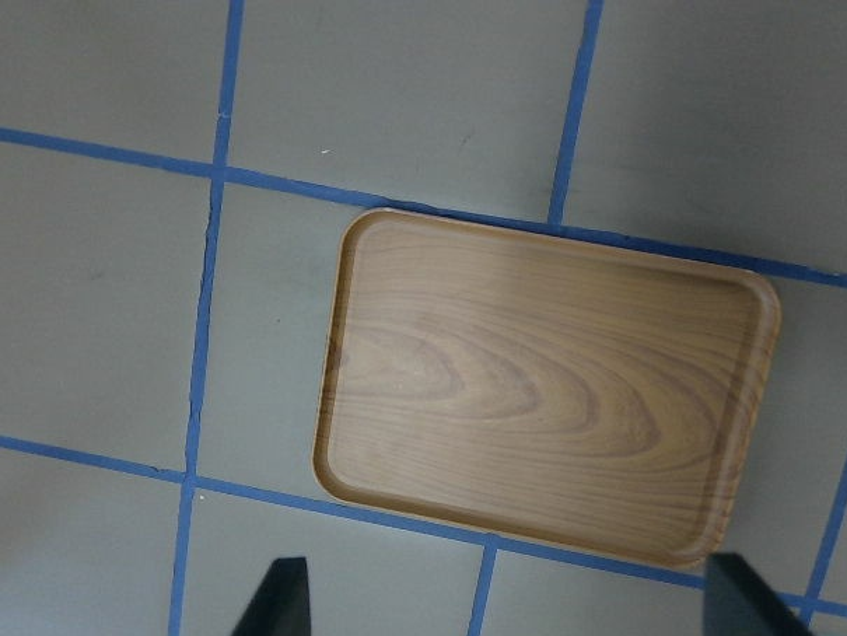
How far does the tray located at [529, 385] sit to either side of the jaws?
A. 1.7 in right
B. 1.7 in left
A.
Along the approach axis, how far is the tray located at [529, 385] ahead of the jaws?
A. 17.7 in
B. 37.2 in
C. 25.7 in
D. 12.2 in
D.
